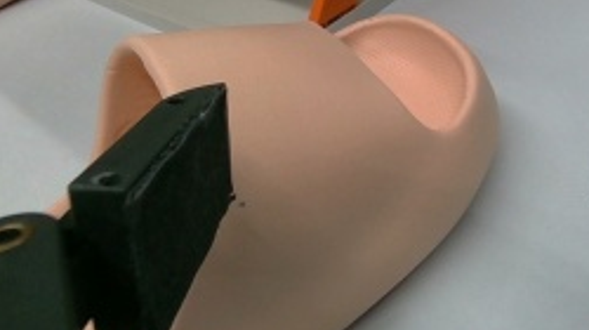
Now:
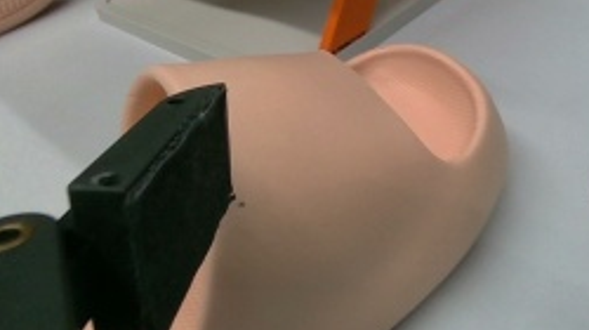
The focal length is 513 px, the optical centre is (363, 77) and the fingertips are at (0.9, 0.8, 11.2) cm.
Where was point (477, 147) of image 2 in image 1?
[466, 116]
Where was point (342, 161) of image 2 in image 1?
[328, 132]
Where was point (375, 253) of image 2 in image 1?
[363, 225]
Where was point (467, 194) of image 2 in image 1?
[456, 163]
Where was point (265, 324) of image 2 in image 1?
[252, 303]
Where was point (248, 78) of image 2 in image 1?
[236, 53]
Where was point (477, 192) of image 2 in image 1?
[466, 161]
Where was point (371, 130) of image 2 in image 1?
[359, 103]
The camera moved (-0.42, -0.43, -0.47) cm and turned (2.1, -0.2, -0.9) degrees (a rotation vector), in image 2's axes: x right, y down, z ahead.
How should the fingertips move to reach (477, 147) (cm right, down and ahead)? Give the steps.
Same point in image 1: (466, 116)
Lens distortion: small, but the point shifts too little to triangulate reliably
Depth by eye ~ 18.3 cm
Right of the camera = (x - centre x) * depth / focal length = (477 - 363) * 18.3 / 513 = 4.1 cm
Down from the camera = (y - centre y) * depth / focal length = (147 - 77) * 18.3 / 513 = 2.5 cm
Offset = (right, down, depth) - fingertips = (4.1, 2.5, 18.3) - (0.9, 0.8, 11.2) = (3.2, 1.7, 7.1) cm
Is that point where the fingertips would close? no
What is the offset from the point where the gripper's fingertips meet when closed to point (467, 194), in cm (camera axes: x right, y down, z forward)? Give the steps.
Same point in image 1: (456, 163)
Lens distortion: small
With the camera's turn undone = (456, 163) rotated by (-2.1, 0.2, 0.9) degrees = (457, 184)
Disparity in x = 457 - 467 = -10 px
Pixels from centre = 457 - 363 = 94 px
Depth = (focal length * move right - pixels from centre * move ahead) / disparity = (513 * (-0.42) - 94 * (-0.47)) / (-10) = (-215.46 - (-44.18)) / (-10) = -171.28 / (-10) = 17.1 cm
Right of the camera = (x - centre x) * depth / focal length = (467 - 363) * 17.1 / 513 = 3.5 cm
Down from the camera = (y - centre y) * depth / focal length = (194 - 77) * 17.1 / 513 = 3.9 cm
Offset = (right, down, depth) - fingertips = (3.5, 3.9, 17.1) - (0.9, 0.8, 11.2) = (2.6, 3.1, 5.9) cm
Is that point where the fingertips would close? no
